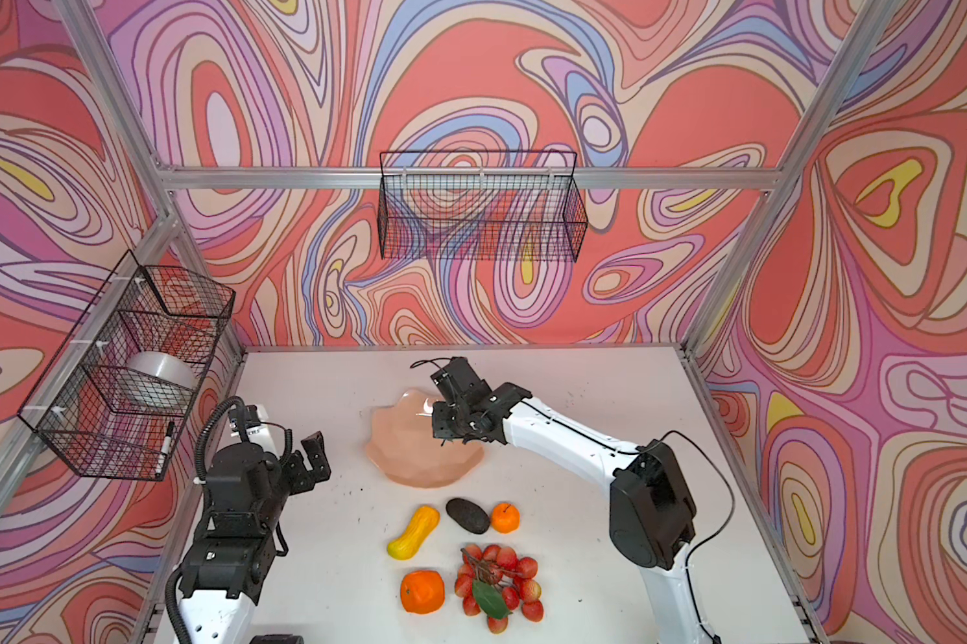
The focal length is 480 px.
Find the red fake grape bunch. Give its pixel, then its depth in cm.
(492, 580), 81.6 cm
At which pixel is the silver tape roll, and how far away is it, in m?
(172, 368), 0.756 m
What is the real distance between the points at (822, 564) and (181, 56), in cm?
141.0
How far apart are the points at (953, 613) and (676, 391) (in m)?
0.620
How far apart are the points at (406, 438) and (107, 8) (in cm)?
87.4
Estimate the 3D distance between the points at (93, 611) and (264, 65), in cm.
93.7
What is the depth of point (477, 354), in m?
1.262
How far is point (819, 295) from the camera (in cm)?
84.5
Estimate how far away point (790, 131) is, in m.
0.877
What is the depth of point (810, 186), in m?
0.880
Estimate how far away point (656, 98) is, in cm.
85.0
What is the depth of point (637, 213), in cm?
101.9
